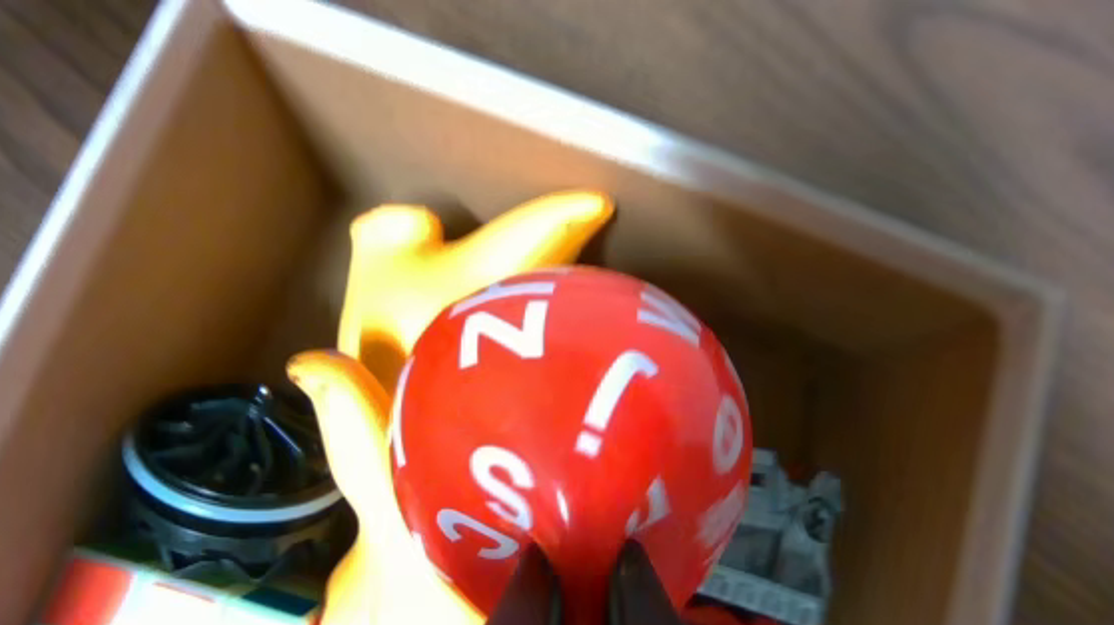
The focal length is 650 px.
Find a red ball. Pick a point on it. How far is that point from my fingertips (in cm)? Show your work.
Where the fingertips would meet: pixel (577, 594), depth ~ 9.5 cm
Red ball: pixel (573, 448), depth ~ 8.7 cm
Forward = object depth - fingertip depth = 8.7 - 9.5 = -0.8 cm
Right of the fingertips ~ 0.0 cm
Down from the fingertips ~ -2.3 cm
Distance = sqrt(forward**2 + right**2 + down**2) = sqrt((-0.8)**2 + 0.0**2 + (-2.3)**2) = 2.4 cm
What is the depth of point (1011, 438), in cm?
12.9
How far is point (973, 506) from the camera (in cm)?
13.1
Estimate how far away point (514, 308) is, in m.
0.101
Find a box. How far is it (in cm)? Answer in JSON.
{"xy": [294, 116], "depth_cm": 16.7}
